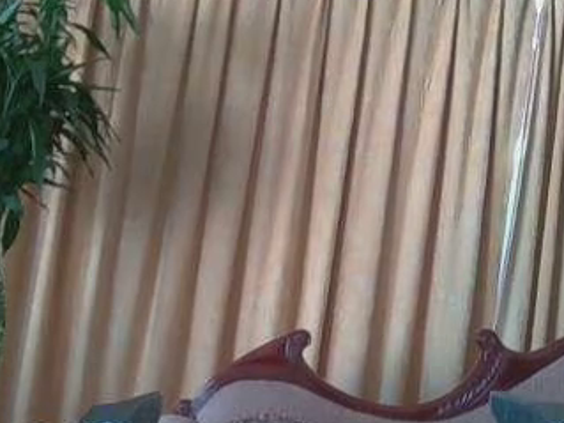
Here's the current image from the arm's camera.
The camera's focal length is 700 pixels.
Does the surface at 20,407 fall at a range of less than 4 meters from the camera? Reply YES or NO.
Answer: YES
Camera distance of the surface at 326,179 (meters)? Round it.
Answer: I'd say 2.67 meters.
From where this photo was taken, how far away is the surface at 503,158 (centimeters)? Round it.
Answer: Looks like 264 centimeters.
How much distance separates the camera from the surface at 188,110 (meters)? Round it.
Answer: Roughly 2.74 meters from the viewpoint.
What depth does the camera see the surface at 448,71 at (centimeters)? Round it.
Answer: Looks like 269 centimeters.
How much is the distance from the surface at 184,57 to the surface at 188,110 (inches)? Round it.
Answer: Close to 8 inches.
